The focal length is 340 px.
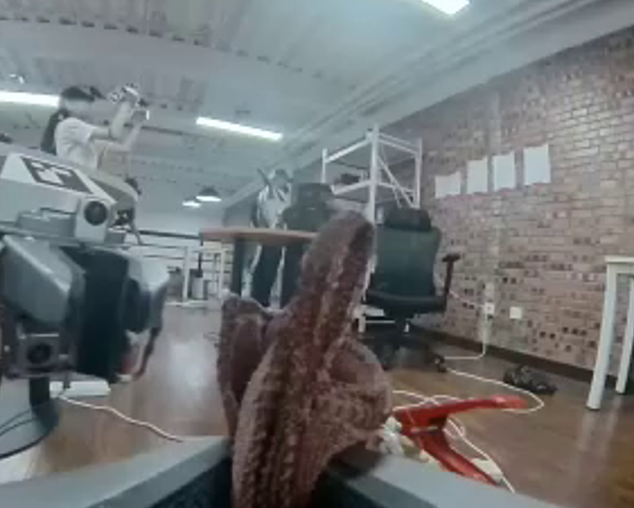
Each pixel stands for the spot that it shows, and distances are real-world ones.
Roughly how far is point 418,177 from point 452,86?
0.85m

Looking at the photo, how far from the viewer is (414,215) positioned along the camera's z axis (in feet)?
7.89

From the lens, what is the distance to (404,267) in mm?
2242

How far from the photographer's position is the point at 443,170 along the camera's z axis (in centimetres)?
290.5

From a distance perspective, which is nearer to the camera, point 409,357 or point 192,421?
point 192,421

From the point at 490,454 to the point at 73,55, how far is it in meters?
4.33

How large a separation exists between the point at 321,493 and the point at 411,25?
3.25m

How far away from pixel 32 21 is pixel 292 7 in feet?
8.27

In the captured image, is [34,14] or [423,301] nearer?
[423,301]

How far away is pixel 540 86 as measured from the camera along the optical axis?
2148mm

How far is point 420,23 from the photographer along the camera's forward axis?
2.51 meters

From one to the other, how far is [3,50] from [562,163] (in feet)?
16.67

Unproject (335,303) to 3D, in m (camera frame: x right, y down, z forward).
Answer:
(0.004, 0.011, 0.079)

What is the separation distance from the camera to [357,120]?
387.0 cm

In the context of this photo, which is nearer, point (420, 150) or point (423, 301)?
point (423, 301)

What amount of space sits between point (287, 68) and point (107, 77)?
201.9 centimetres

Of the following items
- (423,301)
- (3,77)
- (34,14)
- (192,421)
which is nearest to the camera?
(192,421)

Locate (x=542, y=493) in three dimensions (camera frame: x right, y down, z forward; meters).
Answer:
(0.606, 0.598, 0.691)

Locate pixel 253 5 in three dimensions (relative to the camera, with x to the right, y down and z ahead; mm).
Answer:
(-475, -2094, 2526)

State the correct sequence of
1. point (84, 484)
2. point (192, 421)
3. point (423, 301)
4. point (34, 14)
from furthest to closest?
point (34, 14) > point (423, 301) > point (192, 421) > point (84, 484)

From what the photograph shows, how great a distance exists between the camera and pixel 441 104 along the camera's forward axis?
296.2 centimetres

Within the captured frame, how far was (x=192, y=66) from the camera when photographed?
3.14 metres

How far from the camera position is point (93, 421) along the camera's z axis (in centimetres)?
81.3
